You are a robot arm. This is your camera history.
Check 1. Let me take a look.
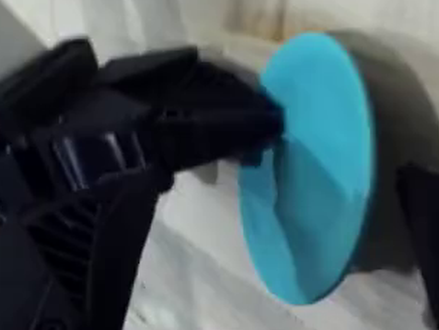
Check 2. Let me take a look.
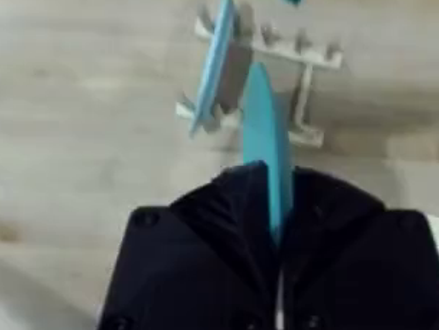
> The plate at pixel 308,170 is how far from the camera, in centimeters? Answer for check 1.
Approximately 22.4 cm.
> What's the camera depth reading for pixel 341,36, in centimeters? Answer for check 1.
Approximately 22.5 cm.
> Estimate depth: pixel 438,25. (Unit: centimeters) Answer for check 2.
Approximately 43.7 cm.
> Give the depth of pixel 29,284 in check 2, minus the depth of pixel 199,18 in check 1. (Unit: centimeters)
17.5 cm.
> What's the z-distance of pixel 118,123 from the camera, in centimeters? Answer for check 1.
Approximately 21.9 cm.
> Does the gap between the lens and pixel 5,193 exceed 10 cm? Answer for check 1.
Yes.
